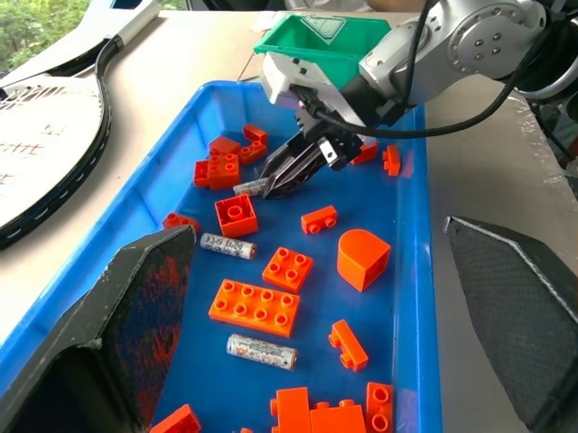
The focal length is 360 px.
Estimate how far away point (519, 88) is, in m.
0.266
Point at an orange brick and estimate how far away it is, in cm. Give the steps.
Position in the image: (247, 306)
Edge pixels: (215, 298), (294, 317)
Apparent size = √((294 - 215)² + (317 - 298)²) = 81 px
True size ≈ 5.8 cm
Depth = focal length · true size / apparent size = 360 · 5.8 / 81 = 25.8 cm
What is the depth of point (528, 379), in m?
0.066
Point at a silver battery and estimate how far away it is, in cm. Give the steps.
Position in the image: (264, 352)
Edge pixels: (227, 342), (295, 360)
Apparent size = √((295 - 227)² + (360 - 342)²) = 70 px
True size ≈ 4.5 cm
Depth = focal length · true size / apparent size = 360 · 4.5 / 70 = 23.1 cm
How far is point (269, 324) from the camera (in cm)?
23.8
